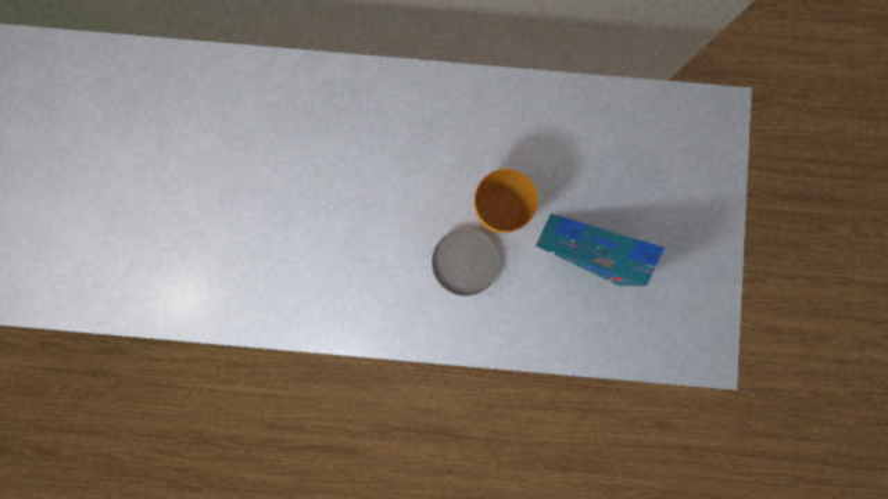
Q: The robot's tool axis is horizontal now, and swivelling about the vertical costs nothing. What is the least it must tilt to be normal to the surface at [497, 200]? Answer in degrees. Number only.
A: 90
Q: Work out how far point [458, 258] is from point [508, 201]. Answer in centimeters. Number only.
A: 12.7
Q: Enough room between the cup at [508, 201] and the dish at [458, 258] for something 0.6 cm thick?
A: yes
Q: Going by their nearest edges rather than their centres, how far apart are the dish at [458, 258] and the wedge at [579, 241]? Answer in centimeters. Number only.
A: 6.6
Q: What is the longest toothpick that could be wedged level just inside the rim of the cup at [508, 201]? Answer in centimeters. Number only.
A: 9.3
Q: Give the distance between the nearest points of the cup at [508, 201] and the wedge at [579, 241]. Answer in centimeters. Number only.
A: 4.3
